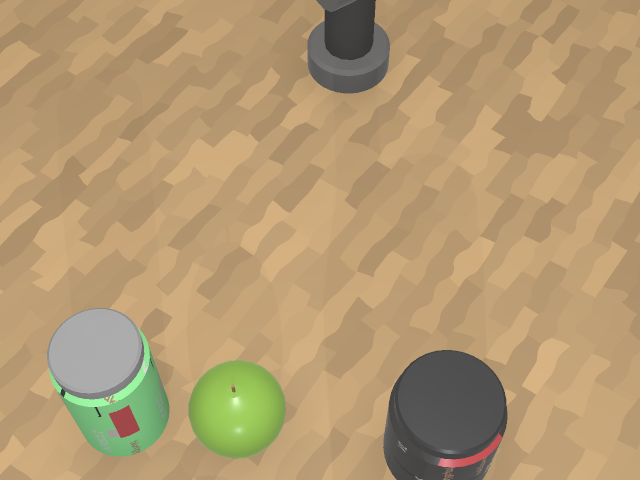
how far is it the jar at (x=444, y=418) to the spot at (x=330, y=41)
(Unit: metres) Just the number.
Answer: 0.437
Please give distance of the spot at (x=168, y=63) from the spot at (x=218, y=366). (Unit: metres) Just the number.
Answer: 0.396
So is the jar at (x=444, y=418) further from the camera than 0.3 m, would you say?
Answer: yes
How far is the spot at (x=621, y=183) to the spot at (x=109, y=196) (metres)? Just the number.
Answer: 0.502
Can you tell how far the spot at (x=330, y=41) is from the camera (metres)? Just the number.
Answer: 0.956
